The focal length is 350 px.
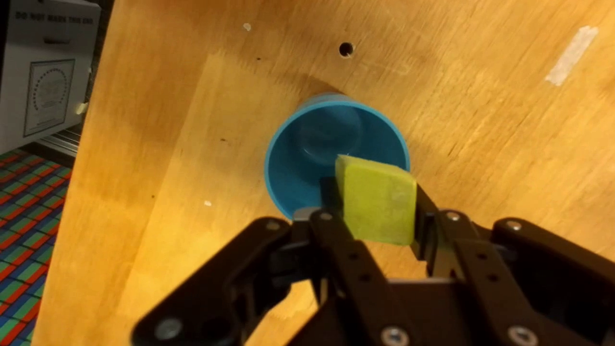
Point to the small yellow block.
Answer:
(379, 201)

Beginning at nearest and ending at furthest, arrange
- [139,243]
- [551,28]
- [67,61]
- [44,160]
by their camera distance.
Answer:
[551,28] < [139,243] < [67,61] < [44,160]

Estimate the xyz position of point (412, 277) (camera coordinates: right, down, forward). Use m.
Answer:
(0.091, 0.091, 0.312)

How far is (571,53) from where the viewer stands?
0.24 meters

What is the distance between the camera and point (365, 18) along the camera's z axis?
0.770ft

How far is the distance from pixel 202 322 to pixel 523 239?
100 mm

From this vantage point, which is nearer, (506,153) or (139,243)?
(506,153)

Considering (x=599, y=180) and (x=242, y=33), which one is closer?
(x=242, y=33)

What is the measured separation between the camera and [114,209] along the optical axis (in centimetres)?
28.9

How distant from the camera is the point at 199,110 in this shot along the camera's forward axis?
259 mm

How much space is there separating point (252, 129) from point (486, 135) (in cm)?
17.5

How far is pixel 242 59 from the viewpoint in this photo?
24.5 centimetres

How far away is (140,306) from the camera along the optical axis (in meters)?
0.33

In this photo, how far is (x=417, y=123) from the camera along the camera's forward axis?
0.853ft

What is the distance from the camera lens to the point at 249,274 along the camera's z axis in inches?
3.79

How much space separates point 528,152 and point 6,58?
85.2 cm

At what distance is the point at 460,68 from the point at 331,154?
10.8 cm

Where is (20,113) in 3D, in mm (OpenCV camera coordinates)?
(-607, -129, 742)
